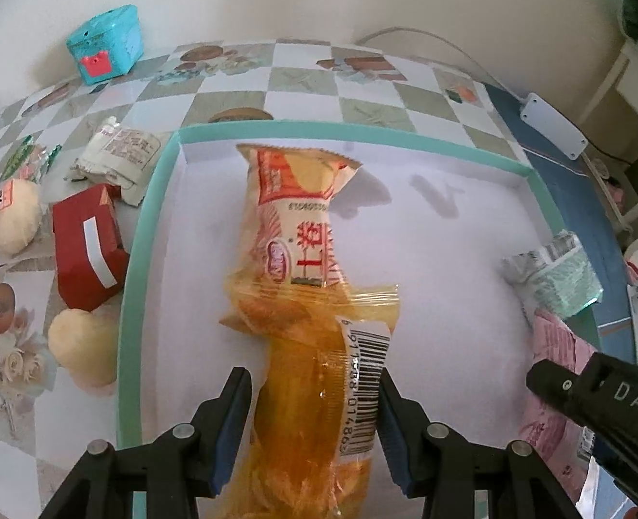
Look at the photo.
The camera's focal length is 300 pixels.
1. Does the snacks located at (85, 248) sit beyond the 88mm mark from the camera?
yes
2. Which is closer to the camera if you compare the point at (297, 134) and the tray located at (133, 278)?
the tray located at (133, 278)
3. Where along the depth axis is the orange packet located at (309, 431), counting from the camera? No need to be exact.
84mm
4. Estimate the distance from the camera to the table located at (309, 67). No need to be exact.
278mm
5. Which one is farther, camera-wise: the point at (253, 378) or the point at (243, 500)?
the point at (253, 378)
